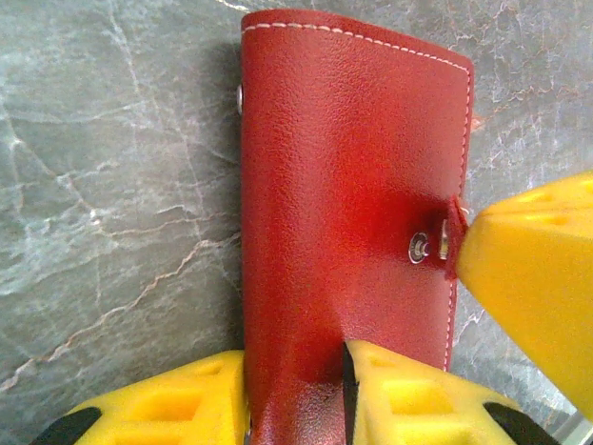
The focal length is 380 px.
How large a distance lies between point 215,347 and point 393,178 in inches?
2.32

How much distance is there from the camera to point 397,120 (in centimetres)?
8.9

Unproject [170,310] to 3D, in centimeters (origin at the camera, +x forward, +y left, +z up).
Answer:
(8.1, 2.7, -1.9)

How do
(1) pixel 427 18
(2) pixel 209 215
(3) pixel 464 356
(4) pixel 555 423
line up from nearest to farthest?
(2) pixel 209 215, (1) pixel 427 18, (3) pixel 464 356, (4) pixel 555 423

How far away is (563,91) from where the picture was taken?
204 mm

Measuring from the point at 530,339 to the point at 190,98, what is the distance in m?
0.08

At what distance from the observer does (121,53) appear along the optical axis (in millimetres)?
70

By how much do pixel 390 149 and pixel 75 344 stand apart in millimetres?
78

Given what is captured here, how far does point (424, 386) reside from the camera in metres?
0.07

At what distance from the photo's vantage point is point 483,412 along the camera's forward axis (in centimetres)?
6.0

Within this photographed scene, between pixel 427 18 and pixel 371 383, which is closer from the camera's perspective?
pixel 371 383

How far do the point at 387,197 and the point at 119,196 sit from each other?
6.0 centimetres

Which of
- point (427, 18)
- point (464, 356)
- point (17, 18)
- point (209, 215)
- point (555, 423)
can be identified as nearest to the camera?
point (17, 18)

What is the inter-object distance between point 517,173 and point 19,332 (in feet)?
0.65

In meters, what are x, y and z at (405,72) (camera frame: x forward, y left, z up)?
(0.088, -0.026, 0.035)

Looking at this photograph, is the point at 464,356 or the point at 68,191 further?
the point at 464,356

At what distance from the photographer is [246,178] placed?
0.08m

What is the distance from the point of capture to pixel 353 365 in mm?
77

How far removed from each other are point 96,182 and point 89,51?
0.02 m

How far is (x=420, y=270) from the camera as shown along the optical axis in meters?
0.10

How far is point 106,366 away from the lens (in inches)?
2.92

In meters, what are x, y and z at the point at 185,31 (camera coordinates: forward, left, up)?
(0.077, 0.023, 0.039)

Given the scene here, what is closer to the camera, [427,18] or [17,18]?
[17,18]
